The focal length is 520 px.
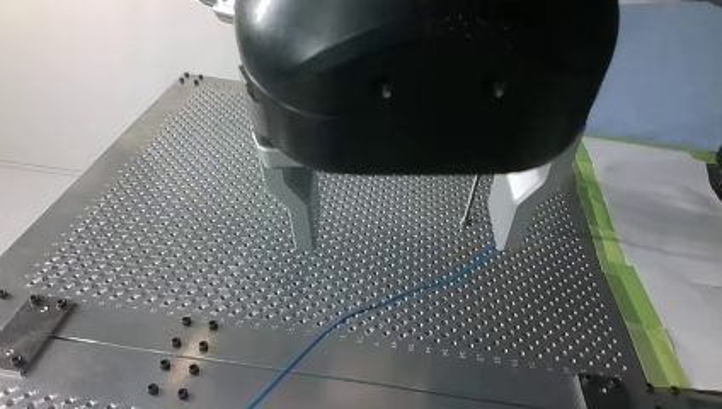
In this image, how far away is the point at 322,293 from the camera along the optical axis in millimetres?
647

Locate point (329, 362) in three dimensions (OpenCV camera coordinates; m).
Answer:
(-0.041, 0.155, 0.567)

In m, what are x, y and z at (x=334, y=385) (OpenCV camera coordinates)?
(-0.034, 0.173, 0.544)

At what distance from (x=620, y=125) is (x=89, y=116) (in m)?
1.616

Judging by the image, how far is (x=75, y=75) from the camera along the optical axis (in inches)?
64.95

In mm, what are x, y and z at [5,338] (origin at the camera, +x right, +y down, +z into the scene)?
(-376, 123, 539)

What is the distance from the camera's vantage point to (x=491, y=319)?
645mm

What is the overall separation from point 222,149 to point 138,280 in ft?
1.079

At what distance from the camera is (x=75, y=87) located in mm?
1676

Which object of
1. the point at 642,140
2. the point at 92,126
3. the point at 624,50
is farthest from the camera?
the point at 92,126

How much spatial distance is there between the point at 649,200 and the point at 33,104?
183.9 cm

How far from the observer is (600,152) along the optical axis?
3.429 feet

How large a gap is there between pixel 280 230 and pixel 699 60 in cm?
117.0

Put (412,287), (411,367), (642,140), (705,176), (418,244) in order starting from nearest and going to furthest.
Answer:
1. (411,367)
2. (412,287)
3. (418,244)
4. (705,176)
5. (642,140)

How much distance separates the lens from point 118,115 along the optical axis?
5.637 feet

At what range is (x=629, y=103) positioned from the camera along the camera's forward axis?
4.131ft

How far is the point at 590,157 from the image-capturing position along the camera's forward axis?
102.4cm

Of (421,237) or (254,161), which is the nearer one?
(421,237)

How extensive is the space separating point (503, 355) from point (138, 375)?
397 millimetres

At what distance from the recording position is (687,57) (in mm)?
1295

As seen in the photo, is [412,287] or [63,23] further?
[63,23]

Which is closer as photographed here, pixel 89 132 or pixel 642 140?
pixel 642 140

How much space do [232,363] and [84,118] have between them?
1.525 m
